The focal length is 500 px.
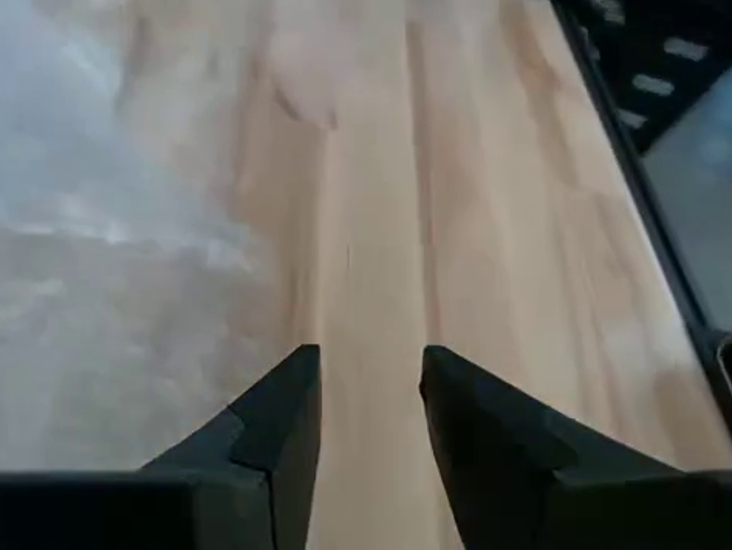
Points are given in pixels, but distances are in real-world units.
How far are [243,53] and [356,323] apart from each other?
17.3 centimetres

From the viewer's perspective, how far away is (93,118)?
21.8 cm

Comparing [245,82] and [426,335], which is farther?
[245,82]

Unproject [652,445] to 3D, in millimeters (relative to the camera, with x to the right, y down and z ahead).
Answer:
(112, 67, 203)

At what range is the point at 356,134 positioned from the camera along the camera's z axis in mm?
262

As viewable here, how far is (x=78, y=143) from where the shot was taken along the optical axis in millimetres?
207

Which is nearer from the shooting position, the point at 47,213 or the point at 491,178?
the point at 47,213

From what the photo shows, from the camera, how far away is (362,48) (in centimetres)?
30.6

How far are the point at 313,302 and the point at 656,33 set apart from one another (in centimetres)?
46.9

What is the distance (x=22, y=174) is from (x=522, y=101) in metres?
0.28

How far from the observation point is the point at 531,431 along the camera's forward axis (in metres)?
0.07

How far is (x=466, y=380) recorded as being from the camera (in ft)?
0.29

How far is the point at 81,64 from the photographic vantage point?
0.769ft

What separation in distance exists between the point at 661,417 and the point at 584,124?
19.2 cm

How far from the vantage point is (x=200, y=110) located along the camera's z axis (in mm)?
240

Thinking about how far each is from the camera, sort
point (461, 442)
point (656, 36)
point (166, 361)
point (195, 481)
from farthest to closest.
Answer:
point (656, 36) → point (166, 361) → point (461, 442) → point (195, 481)

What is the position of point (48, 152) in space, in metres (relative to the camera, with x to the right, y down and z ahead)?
(-0.133, -0.051, 0.200)

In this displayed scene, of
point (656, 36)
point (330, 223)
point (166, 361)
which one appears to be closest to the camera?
point (166, 361)

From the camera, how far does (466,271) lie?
22.8cm

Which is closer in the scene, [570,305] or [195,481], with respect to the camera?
[195,481]

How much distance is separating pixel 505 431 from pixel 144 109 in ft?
0.74

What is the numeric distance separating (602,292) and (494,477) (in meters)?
0.20

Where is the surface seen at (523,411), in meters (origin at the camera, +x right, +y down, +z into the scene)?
(0.023, 0.020, 0.075)
